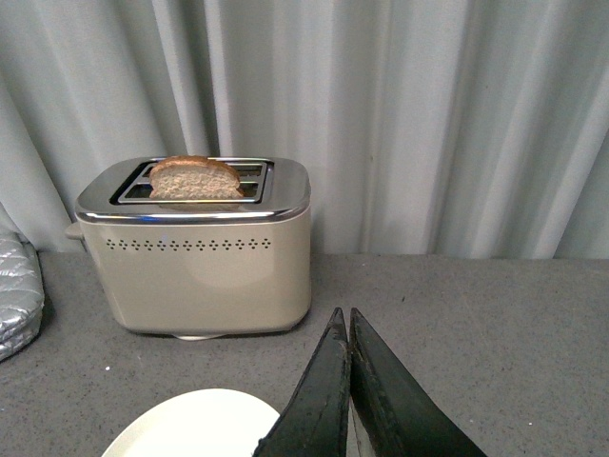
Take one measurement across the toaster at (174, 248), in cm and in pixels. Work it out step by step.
Actual span ~ 23.7 cm
Endpoints: (88, 248), (309, 248)
Apparent span = 309 - 88 = 221 px
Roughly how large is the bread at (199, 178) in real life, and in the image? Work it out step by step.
Actual span ~ 9.0 cm
Endpoints: (149, 178), (238, 178)
Apparent span = 238 - 149 = 89 px
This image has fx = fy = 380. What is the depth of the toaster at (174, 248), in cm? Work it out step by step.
Distance = focal length * actual span / apparent span = 380 * 23.7 / 221 = 40.8 cm
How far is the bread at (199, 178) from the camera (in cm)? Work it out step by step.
Distance = focal length * actual span / apparent span = 380 * 9.0 / 89 = 38.4 cm
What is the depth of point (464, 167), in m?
0.587
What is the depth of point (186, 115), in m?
0.519
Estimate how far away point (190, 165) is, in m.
0.374
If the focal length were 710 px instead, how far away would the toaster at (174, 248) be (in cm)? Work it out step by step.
Distance = focal length * actual span / apparent span = 710 * 23.7 / 221 = 76.1 cm
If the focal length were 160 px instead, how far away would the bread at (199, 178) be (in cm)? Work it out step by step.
Distance = focal length * actual span / apparent span = 160 * 9.0 / 89 = 16.2 cm
